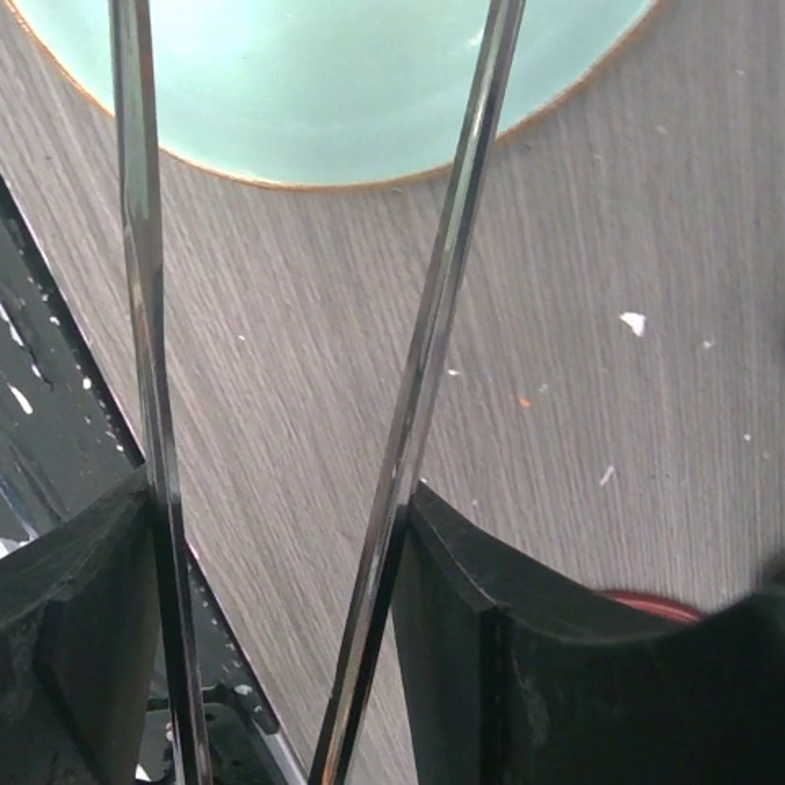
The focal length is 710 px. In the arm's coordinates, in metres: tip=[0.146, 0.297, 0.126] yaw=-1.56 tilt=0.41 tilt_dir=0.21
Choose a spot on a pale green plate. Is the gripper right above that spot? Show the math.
Pale green plate: pixel (314, 89)
Where the gripper would land: (306, 305)
Gap right in the image: about 0.003 m
Gap up in the image: about 0.072 m
Image right, in the arm's axes = (cos(yaw), sin(yaw)) = (cos(-1.56), sin(-1.56)) = (0.011, -1.000)
Image up, in the arm's axes = (-sin(yaw), cos(yaw)) = (1.000, 0.011)
Move = gap right * image right + gap up * image up = 0.003 * (0.011, -1.000) + 0.072 * (1.000, 0.011) = (0.072, -0.002) m
Target = tip + move = (0.146, 0.297) + (0.072, -0.002) = (0.218, 0.295) m
Distance to move = sqrt(0.072^2 + (-0.002)^2) = 0.072 m
Lined up (within 0.02 m)? 0.072 >= 0.02, so no
